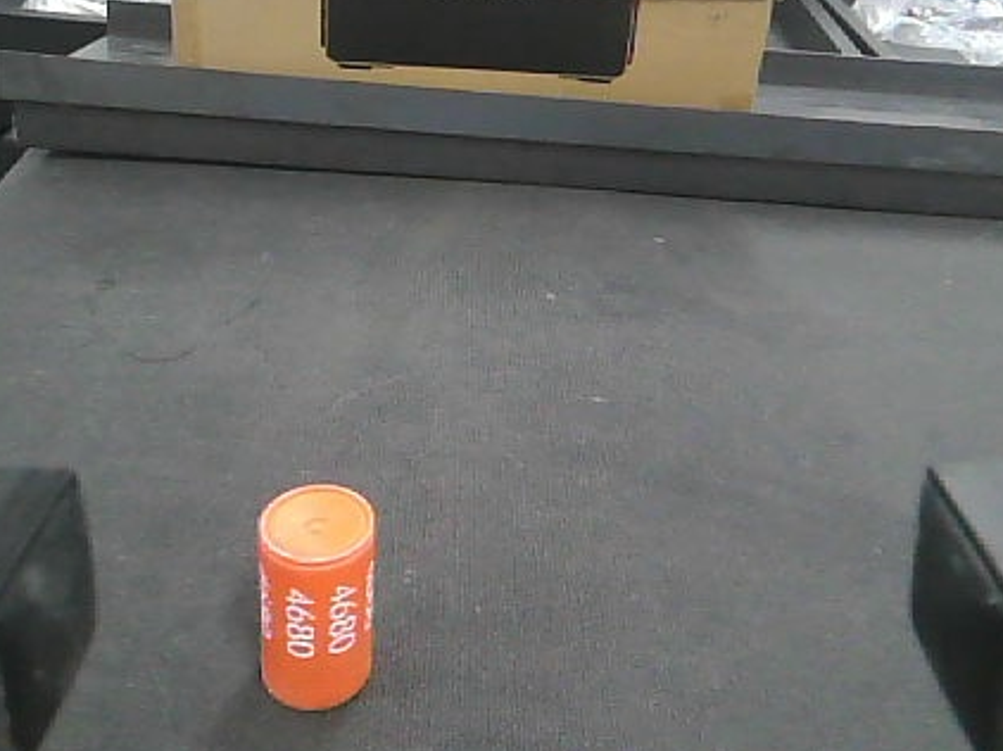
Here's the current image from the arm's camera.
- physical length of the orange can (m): 0.089
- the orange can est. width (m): 0.043
